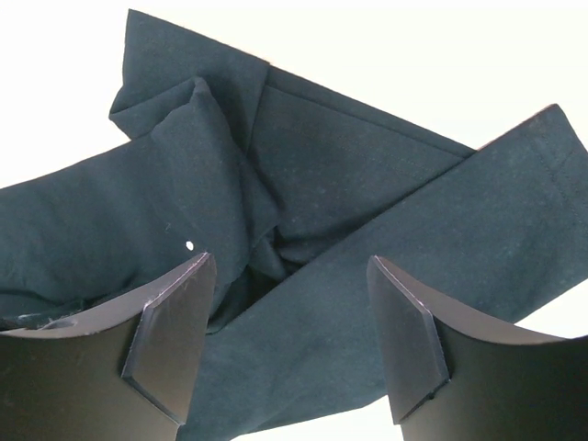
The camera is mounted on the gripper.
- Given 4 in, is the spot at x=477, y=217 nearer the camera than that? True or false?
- false
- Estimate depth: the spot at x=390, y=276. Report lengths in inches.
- 4.6 in
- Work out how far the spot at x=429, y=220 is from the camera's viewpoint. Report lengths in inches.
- 9.2 in
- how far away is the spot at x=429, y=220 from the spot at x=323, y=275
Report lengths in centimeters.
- 8.0 cm
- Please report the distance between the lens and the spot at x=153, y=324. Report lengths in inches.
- 3.5 in
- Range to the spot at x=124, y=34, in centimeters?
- 24.2 cm
